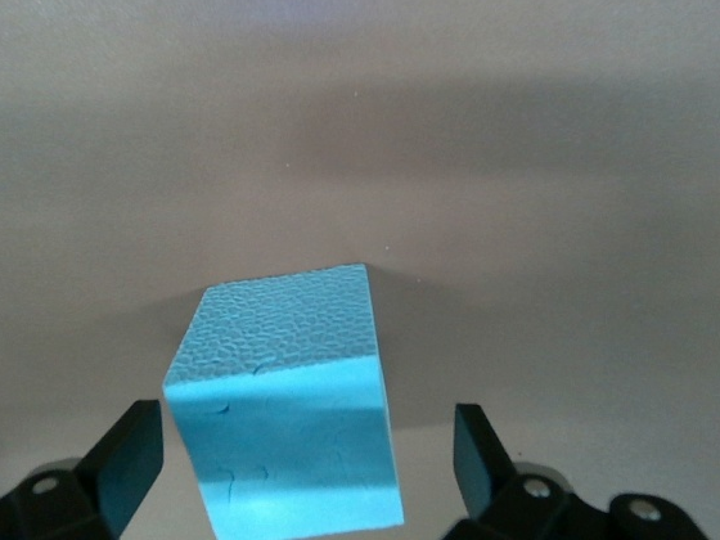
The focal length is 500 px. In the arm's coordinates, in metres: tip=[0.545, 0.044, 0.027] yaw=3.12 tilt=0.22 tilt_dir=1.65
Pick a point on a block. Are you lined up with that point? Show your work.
Block: at (284, 418)
Spot straight below the gripper: (312, 414)
Gap right in the image ≈ -0.005 m
Gap up in the image ≈ 0.019 m
Image right, in the arm's axes = (cos(yaw), sin(yaw)) = (cos(3.12), sin(3.12)) = (-1.000, 0.022)
Image up, in the arm's axes = (-sin(yaw), cos(yaw)) = (-0.022, -1.000)
Move = gap right × image right + gap up × image up = -0.005 × (-1.000, 0.022) + 0.019 × (-0.022, -1.000) = (0.005, -0.019) m
Target = tip + move = (0.545, 0.044) + (0.005, -0.019) = (0.550, 0.025) m
Length of the move = √(0.005² + (-0.019)²) = 0.01965 m
Lined up (within 0.02 m)? 0.01965 < 0.02, so yes
